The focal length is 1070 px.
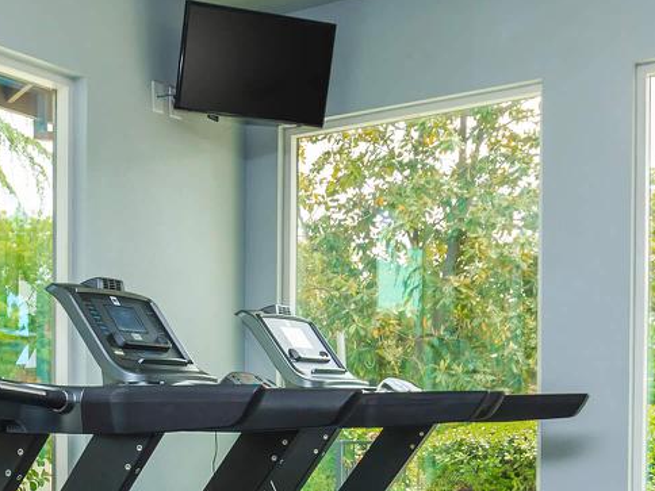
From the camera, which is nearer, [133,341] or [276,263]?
[133,341]

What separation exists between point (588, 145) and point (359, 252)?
1260 mm

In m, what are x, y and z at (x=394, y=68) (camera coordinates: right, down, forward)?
(0.32, -0.84, 5.17)

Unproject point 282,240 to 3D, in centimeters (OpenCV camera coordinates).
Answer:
(-23, -3, 546)

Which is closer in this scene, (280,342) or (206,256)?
(280,342)

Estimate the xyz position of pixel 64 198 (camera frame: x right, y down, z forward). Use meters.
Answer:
(-1.14, -0.20, 4.63)

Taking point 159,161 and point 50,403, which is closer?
point 50,403

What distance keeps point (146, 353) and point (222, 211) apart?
1.97 metres

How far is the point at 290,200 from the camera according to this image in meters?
5.51

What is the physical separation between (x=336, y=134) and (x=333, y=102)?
17 cm

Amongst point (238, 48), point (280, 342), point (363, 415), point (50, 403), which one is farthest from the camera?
point (238, 48)

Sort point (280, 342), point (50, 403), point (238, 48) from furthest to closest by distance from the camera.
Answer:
point (238, 48) > point (280, 342) > point (50, 403)

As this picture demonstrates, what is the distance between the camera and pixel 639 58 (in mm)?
4493

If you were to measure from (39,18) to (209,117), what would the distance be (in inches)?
37.8

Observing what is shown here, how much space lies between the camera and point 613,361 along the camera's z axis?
4.40 m

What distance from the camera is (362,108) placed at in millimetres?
5264

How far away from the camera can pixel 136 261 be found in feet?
15.8

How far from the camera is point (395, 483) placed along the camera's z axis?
197 inches

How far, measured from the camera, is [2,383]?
2.23 metres

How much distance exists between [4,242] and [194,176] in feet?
3.79

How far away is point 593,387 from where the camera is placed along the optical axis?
4.44 metres

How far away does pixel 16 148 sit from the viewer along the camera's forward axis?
449 centimetres

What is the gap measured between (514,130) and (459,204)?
16.7 inches
